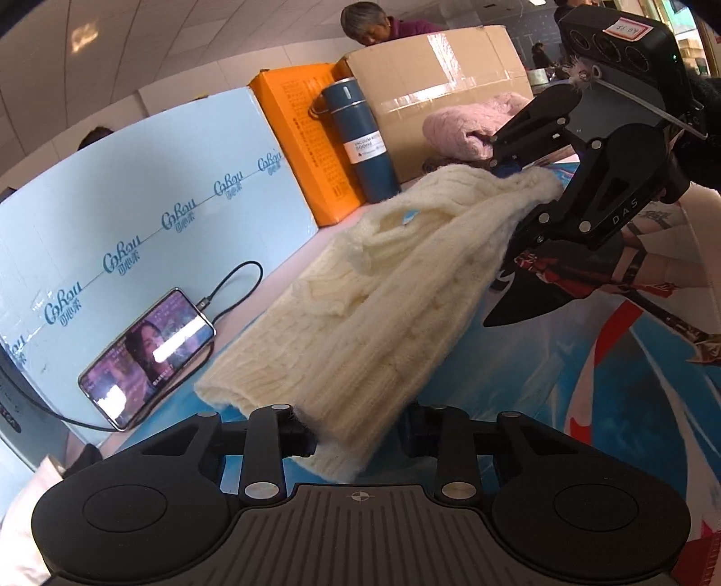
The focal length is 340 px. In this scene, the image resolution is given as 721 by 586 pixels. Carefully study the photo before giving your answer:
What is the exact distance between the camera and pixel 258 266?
16.38 inches

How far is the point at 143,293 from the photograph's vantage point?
31.6 centimetres

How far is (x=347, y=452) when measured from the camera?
12.7 cm

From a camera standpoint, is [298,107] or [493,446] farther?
[298,107]

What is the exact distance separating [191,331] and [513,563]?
1.218 feet

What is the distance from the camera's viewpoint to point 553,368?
0.151 metres

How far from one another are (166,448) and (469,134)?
1.594 ft

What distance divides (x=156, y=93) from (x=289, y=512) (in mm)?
4613

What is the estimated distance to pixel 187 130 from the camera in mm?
349

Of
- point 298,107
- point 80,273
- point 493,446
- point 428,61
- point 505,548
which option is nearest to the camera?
point 505,548

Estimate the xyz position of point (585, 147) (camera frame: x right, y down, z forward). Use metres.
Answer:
(0.139, -0.102, 0.157)

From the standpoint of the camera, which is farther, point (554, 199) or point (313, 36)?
point (313, 36)

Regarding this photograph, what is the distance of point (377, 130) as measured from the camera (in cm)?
51.3

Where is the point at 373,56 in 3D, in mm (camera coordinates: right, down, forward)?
(21, -476, 498)

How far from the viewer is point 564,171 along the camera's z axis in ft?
1.179

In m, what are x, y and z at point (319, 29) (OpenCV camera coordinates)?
(-0.640, -4.171, 3.672)

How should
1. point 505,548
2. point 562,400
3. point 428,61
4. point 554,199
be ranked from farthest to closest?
point 428,61 → point 554,199 → point 562,400 → point 505,548

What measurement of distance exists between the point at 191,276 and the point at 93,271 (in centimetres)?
12.5

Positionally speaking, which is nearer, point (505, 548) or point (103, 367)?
point (505, 548)

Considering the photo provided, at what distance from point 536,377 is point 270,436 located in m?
0.131

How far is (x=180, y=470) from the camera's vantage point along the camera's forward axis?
0.198 feet

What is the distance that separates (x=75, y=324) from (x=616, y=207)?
0.446m

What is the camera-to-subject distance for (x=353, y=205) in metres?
0.573
